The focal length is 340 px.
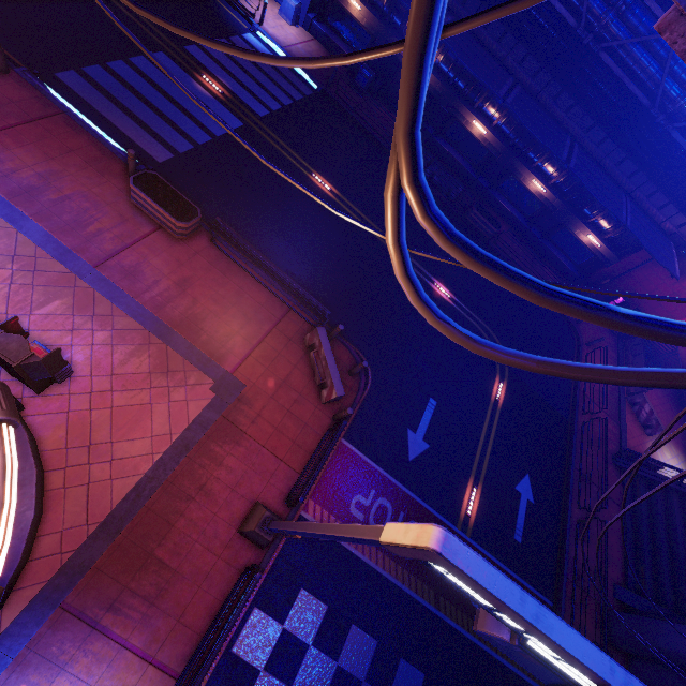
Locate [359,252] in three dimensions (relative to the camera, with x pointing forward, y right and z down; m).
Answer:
(15.88, 0.77, -4.19)

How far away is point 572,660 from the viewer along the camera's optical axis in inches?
150

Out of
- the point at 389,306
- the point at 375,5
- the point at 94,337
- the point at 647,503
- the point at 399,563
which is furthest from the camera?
the point at 375,5

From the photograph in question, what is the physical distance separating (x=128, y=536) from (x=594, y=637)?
16.7 m

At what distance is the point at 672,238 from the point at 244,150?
2395 centimetres

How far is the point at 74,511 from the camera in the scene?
7.74 meters

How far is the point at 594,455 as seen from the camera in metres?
17.6

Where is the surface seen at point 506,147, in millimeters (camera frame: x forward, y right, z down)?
(20750, 9889, -11834)

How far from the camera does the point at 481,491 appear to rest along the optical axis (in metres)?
13.6

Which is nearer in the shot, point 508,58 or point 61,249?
point 61,249

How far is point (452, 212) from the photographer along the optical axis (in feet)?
69.3

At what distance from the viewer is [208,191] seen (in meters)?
13.3

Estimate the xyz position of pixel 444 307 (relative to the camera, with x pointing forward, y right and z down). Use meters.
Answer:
(17.12, 5.06, -1.79)

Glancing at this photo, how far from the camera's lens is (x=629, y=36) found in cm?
1495

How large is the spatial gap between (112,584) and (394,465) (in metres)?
8.42

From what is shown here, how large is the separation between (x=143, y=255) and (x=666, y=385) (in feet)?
41.0

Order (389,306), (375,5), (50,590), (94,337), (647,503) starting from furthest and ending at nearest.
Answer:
1. (375,5)
2. (647,503)
3. (389,306)
4. (94,337)
5. (50,590)

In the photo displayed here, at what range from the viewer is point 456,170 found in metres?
23.0

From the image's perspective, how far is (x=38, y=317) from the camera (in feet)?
29.2

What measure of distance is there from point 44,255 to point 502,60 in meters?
22.8

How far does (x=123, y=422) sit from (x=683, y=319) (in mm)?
31398

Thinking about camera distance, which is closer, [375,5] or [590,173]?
[590,173]

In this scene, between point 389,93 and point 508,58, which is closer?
point 508,58
